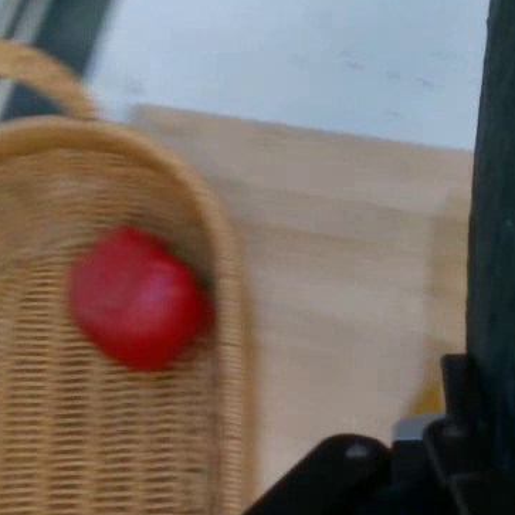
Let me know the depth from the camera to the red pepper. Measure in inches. 17.5
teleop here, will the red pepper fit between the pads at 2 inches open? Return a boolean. False
